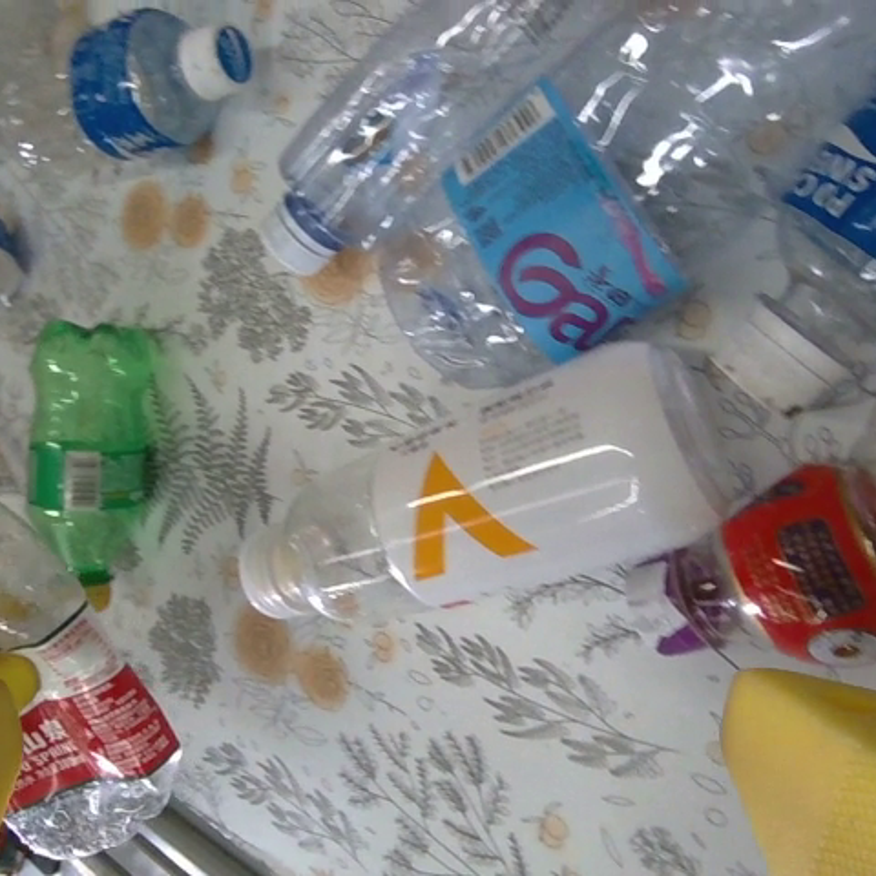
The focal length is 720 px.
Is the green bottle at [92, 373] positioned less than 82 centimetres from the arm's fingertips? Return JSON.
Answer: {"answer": true}
